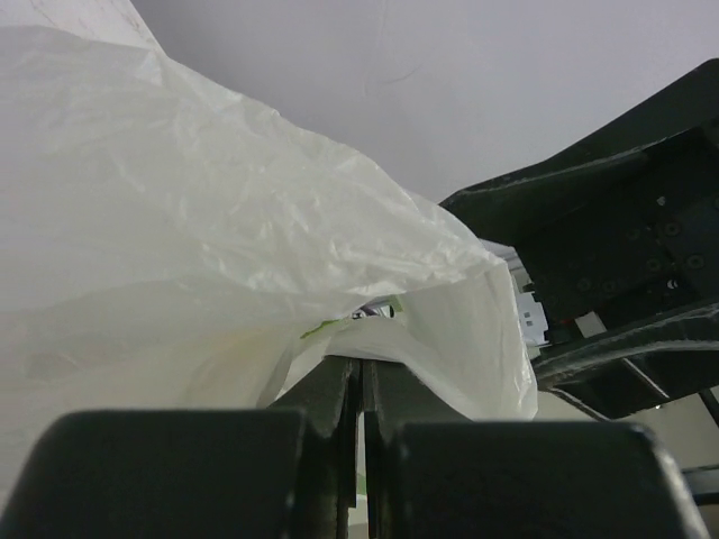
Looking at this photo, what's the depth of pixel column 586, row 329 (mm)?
190 millimeters.
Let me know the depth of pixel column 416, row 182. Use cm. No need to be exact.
71 centimeters.
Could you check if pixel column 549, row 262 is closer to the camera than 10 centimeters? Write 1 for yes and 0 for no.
0
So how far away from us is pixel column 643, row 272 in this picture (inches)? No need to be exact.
7 inches.
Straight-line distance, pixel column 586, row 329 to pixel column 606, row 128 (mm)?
83 millimeters.
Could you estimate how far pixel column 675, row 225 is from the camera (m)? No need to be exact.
0.17 meters.
